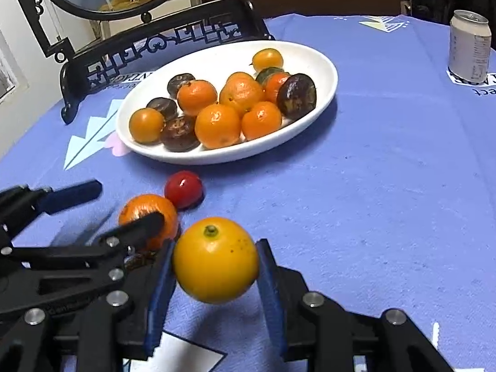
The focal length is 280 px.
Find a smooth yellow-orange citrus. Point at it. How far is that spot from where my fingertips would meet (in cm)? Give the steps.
Where the fingertips would meet: at (216, 251), depth ~ 12.9 cm
Smooth yellow-orange citrus: at (215, 259), depth ~ 9.7 cm
Ahead = object depth - fingertip depth = 9.7 - 12.9 = -3.2 cm
Right of the fingertips ~ -0.1 cm
Down from the fingertips ~ -0.6 cm
Total distance = sqrt(ahead**2 + right**2 + down**2) = sqrt((-3.2)**2 + (-0.1)**2 + (-0.6)**2) = 3.3 cm
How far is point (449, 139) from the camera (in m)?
0.196
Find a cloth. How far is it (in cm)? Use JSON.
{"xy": [397, 204], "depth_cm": 17.4}
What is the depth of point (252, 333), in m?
0.145
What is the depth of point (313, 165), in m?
0.226
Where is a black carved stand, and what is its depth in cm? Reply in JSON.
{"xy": [169, 40], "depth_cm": 45.8}
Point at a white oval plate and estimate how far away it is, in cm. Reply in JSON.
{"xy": [324, 67], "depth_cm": 28.3}
